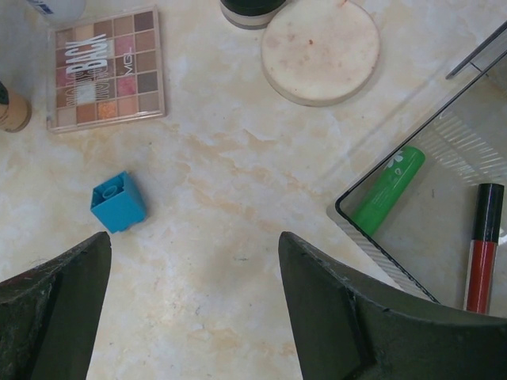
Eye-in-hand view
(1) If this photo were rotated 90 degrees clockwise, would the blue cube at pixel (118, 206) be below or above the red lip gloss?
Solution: Above
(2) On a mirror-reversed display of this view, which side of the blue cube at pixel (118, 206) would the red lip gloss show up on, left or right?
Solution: Left
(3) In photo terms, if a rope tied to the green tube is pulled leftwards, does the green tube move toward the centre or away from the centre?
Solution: Toward the centre
